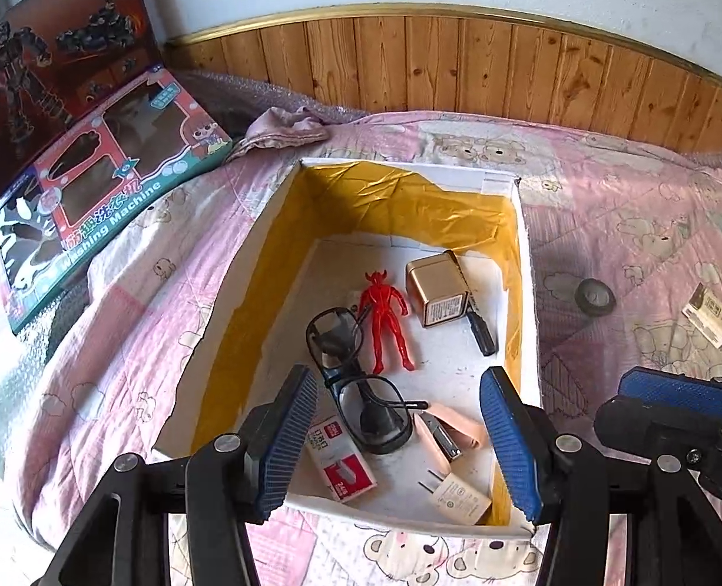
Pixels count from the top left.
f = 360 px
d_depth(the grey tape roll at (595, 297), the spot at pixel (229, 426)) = 0.075 meters
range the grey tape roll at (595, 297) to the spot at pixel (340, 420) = 0.308 meters
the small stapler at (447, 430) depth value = 0.281 meters
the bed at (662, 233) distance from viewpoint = 0.400 meters
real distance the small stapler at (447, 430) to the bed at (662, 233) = 0.448 meters
